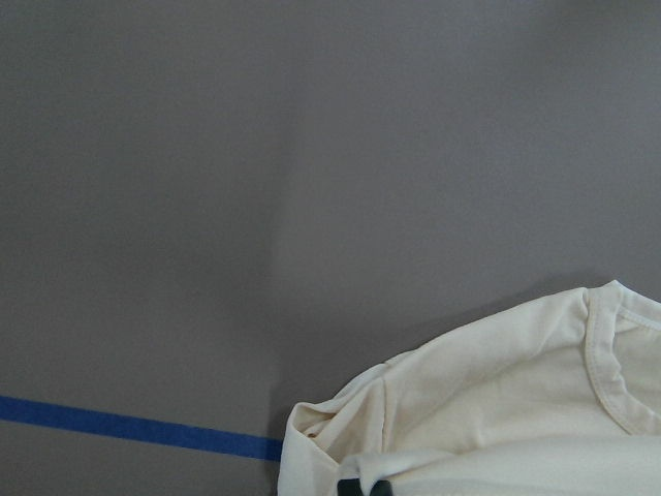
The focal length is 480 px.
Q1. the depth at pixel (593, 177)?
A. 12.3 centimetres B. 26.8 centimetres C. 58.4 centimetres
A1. B

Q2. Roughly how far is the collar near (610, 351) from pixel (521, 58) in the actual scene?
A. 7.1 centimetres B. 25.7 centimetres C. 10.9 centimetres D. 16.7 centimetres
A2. D

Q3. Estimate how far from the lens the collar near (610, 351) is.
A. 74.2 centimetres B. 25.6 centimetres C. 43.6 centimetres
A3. B

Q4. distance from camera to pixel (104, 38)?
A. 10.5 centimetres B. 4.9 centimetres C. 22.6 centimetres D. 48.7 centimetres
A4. C

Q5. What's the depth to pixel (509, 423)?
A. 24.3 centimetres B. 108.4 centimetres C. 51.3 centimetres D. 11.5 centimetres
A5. A

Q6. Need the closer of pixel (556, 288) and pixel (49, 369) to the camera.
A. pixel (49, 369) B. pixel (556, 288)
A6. A

